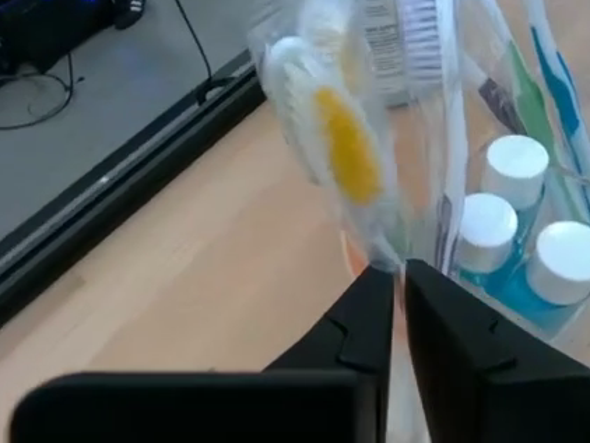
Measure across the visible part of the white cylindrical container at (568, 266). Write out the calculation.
Actual size: about 2.8 cm
Opposite edges: (556, 303), (582, 224)
Apparent size = sqrt((582 - 556)^2 + (303 - 224)^2) = 83 px
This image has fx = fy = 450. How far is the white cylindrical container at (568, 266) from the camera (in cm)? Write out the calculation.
Depth = focal length * actual size / apparent size = 450 * 2.8 / 83 = 15.2 cm
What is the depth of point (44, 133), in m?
1.734
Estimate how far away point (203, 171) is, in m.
0.318
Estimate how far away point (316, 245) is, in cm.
27.0
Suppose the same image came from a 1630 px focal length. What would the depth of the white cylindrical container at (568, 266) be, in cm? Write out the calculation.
Depth = focal length * actual size / apparent size = 1630 * 2.8 / 83 = 55.0 cm
